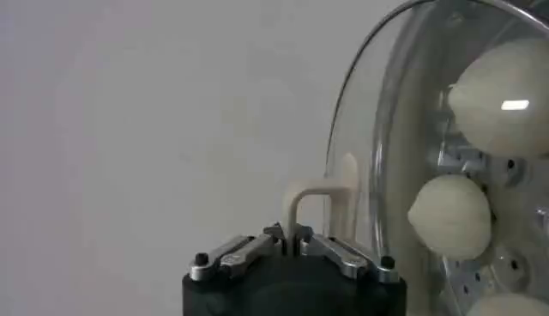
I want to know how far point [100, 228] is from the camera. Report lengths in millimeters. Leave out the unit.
510
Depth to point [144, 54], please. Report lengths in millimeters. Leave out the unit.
458
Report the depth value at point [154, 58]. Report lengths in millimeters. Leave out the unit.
457
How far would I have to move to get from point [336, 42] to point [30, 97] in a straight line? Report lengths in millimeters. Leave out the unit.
523
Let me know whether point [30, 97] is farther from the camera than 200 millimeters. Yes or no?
Yes.
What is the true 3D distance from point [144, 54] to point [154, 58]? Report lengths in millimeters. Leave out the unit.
19
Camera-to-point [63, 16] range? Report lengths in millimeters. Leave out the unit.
461
